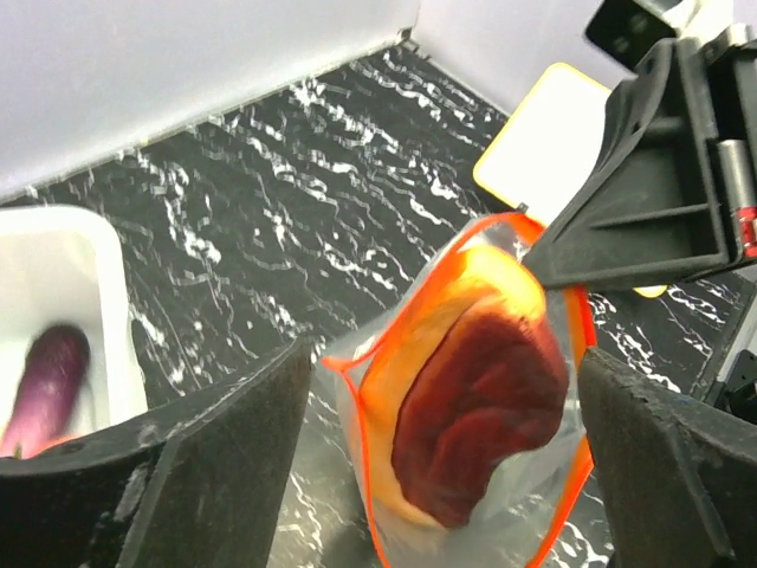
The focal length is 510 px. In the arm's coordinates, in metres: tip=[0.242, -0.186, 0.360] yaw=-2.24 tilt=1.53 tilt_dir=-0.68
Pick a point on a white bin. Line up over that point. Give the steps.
White bin: at (40, 275)
Spot straight below the gripper: (329, 563)
Gap right in the picture ≈ -0.262 m
Gap up in the picture ≈ 0.175 m
Picture right, in the arm's axes = (cos(yaw), sin(yaw)) = (cos(-2.24), sin(-2.24)) = (-0.620, -0.784)
Picture up, in the arm's axes = (-sin(yaw), cos(yaw)) = (0.784, -0.620)
Move = gap right × picture right + gap up × picture up = -0.262 × (-0.620, -0.784) + 0.175 × (0.784, -0.620) = (0.300, 0.097) m
New position = tip + move = (0.242, -0.186) + (0.300, 0.097) = (0.542, -0.089) m
Distance to move = √(0.300² + 0.097²) = 0.315 m
Lined up already (within 0.02 m)? 0.315 ≥ 0.02, so no
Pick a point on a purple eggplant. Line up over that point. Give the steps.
Purple eggplant: at (57, 360)
Spot straight below the gripper: (329, 563)
Gap right in the picture ≈ -0.244 m
Gap up in the picture ≈ 0.127 m
Picture right, in the arm's axes = (cos(yaw), sin(yaw)) = (cos(-2.24), sin(-2.24)) = (-0.620, -0.784)
Picture up, in the arm's axes = (-sin(yaw), cos(yaw)) = (0.784, -0.620)
Move = gap right × picture right + gap up × picture up = -0.244 × (-0.620, -0.784) + 0.127 × (0.784, -0.620) = (0.251, 0.113) m
New position = tip + move = (0.242, -0.186) + (0.251, 0.113) = (0.493, -0.073) m
Distance to move = √(0.251² + 0.113²) = 0.275 m
Lined up already (within 0.02 m)? 0.275 ≥ 0.02, so no
